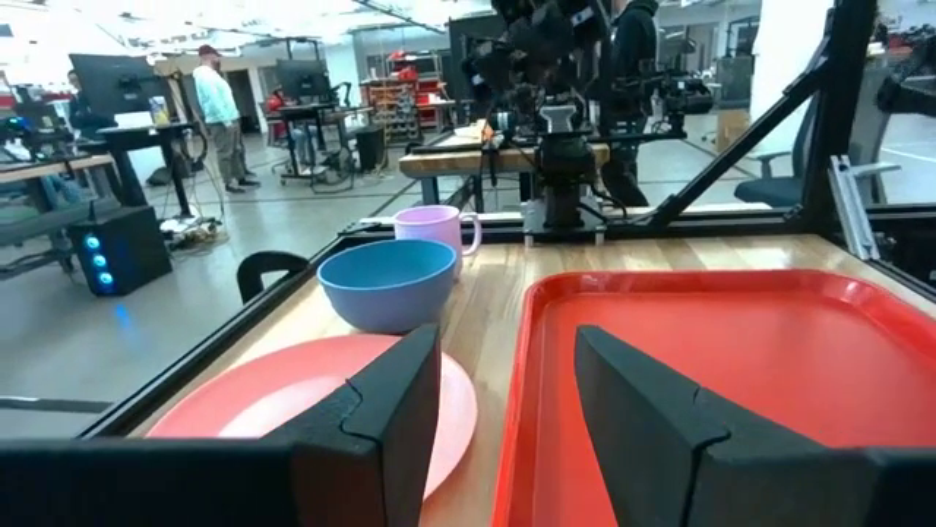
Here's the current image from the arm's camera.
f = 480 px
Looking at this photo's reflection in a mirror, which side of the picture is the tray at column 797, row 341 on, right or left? left
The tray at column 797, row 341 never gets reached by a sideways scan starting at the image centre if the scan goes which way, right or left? left
